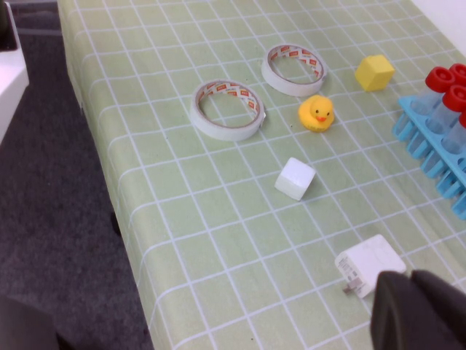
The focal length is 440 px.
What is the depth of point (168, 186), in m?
0.493
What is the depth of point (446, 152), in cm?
54.3
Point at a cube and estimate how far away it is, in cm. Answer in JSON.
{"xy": [296, 175], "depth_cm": 49.7}
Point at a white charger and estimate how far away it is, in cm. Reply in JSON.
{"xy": [361, 262], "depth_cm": 45.1}
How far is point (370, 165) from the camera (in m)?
0.567
